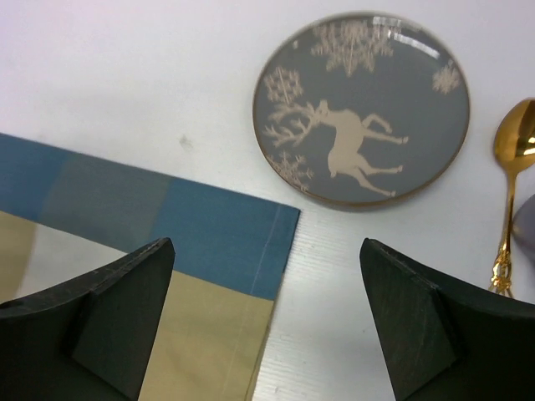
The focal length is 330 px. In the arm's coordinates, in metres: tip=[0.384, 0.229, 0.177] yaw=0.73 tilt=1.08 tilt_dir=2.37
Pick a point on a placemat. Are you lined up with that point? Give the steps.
Placemat: at (209, 251)
Where the gripper would land if lowered straight down: (294, 259)
Gap right in the image ≈ -0.086 m
Gap up in the image ≈ 0.010 m
Image right, in the arm's axes = (cos(yaw), sin(yaw)) = (cos(0.73), sin(0.73)) = (0.745, 0.667)
Image up, in the arm's axes = (-sin(yaw), cos(yaw)) = (-0.667, 0.745)
Move = gap right × image right + gap up × image up = -0.086 × (0.745, 0.667) + 0.010 × (-0.667, 0.745) = (-0.071, -0.050) m
Goal = tip + move = (0.384, 0.229) + (-0.071, -0.050) = (0.313, 0.179) m
Length of the move = √((-0.071)² + (-0.050)²) = 0.087 m
Lined up (within 0.02 m)? 0.087 ≥ 0.02, so no
